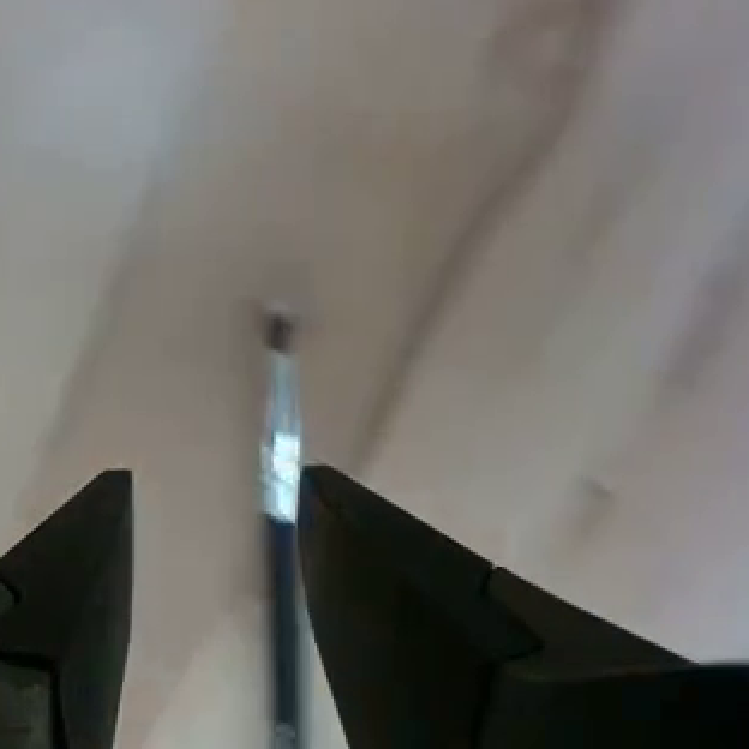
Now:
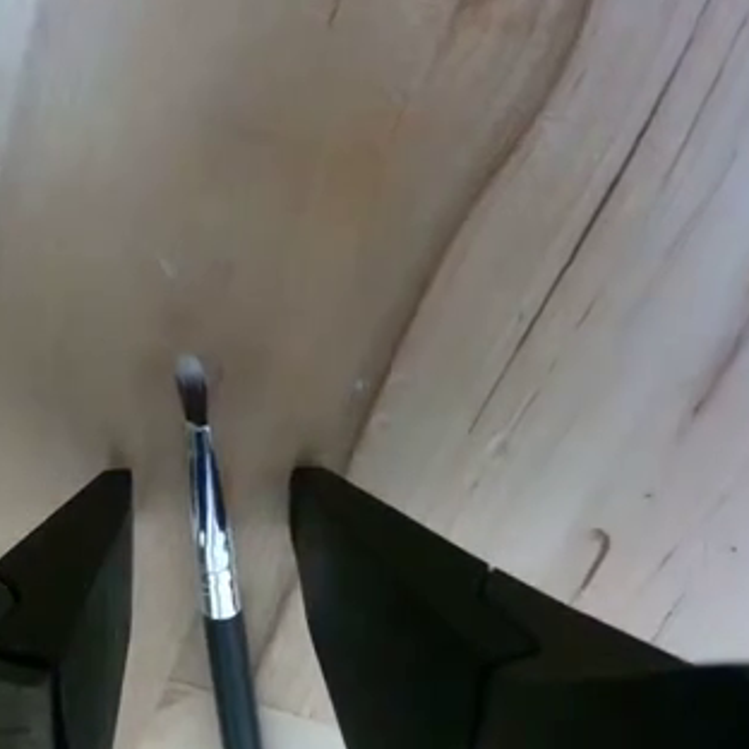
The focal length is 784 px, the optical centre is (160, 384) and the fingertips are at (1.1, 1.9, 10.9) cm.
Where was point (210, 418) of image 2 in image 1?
[288, 346]
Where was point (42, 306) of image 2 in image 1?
[173, 252]
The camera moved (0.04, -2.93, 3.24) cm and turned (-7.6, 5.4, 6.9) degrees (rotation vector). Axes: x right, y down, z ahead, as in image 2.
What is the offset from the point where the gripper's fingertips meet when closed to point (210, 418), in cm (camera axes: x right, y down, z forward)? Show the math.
Match in image 1: (288, 346)
Lens distortion: small
With the camera's turn undone = (288, 346) rotated by (7.6, -5.4, -6.9) degrees = (203, 231)
Parallax in y = 231 - 418 = -187 px
Pixels from centre = 231 - 384 = -153 px
Depth = (focal length · move down - pixels from centre · move ahead) / parallax = (784 · (-2.93) - (-153) · 3.24) / (-187) = (-2297.12 - (-495.72)) / (-187) = -1801.4 / (-187) = 9.6 cm
Right of the camera = (x - centre x) · depth / focal length = (210 - 160) · 9.6 / 784 = 0.6 cm
Down from the camera = (y - centre y) · depth / focal length = (418 - 384) · 9.6 / 784 = 0.4 cm
Offset = (right, down, depth) - fingertips = (0.6, 0.4, 9.6) - (1.1, 1.9, 10.9) = (-0.5, -1.5, -1.3) cm
Between the fingers? maybe
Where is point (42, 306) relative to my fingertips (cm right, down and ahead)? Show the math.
Match in image 1: (173, 252)
Lens distortion: small
With the camera's turn undone = (173, 252) rotated by (7.6, -5.4, -6.9) degrees = (75, 145)
Parallax in y = 145 - 306 = -161 px
Pixels from centre = 145 - 384 = -239 px
Depth = (focal length · move down - pixels from centre · move ahead) / parallax = (784 · (-2.93) - (-239) · 3.24) / (-161) = (-2297.12 - (-774.36)) / (-161) = -1522.76 / (-161) = 9.5 cm
Right of the camera = (x - centre x) · depth / focal length = (42 - 160) · 9.5 / 784 = -1.4 cm
Down from the camera = (y - centre y) · depth / focal length = (306 - 384) · 9.5 / 784 = -0.9 cm
Offset = (right, down, depth) - fingertips = (-1.4, -0.9, 9.5) - (1.1, 1.9, 10.9) = (-2.5, -2.8, -1.4) cm
Between the fingers? no
